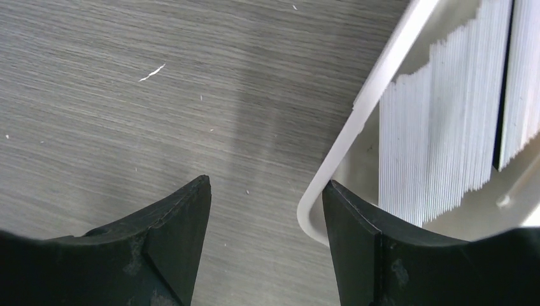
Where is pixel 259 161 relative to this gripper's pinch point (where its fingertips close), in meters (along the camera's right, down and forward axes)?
(-0.006, -0.011, 0.055)

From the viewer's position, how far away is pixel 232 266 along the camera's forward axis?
23.3 cm

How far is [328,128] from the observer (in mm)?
190

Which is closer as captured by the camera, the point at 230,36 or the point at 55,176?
the point at 230,36

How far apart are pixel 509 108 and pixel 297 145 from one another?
0.129 m

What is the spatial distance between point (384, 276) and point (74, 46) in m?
0.256

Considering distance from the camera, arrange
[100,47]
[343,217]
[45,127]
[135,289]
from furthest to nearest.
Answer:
1. [45,127]
2. [100,47]
3. [343,217]
4. [135,289]

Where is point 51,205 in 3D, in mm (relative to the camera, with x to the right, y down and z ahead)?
(-205, 48, 254)

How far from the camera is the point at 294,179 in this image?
20.3 centimetres

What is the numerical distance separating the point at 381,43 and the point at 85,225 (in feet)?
0.942

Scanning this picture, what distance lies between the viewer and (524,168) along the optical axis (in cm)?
16.8

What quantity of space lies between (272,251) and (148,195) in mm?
113

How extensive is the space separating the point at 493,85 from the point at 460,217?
86mm

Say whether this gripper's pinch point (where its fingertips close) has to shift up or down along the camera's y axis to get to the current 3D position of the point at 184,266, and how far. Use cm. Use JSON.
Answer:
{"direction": "down", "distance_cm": 2.7}

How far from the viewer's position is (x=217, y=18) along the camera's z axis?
186 mm

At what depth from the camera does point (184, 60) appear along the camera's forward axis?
7.75 inches

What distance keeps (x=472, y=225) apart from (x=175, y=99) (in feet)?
0.742

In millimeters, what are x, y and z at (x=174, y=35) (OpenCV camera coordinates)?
(-69, -84, 194)

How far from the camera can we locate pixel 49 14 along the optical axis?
8.17 inches

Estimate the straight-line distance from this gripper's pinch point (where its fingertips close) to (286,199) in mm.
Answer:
63

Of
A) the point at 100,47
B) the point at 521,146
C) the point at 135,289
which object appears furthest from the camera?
the point at 100,47

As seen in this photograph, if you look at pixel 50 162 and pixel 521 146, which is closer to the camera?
pixel 521 146

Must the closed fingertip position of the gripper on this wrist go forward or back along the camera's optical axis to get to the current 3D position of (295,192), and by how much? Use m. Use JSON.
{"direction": "forward", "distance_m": 0.056}

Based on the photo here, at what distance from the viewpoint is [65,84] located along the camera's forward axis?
0.220m

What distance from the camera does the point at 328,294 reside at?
222mm

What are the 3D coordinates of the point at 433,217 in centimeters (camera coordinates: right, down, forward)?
(11.0, 4.3, 18.6)
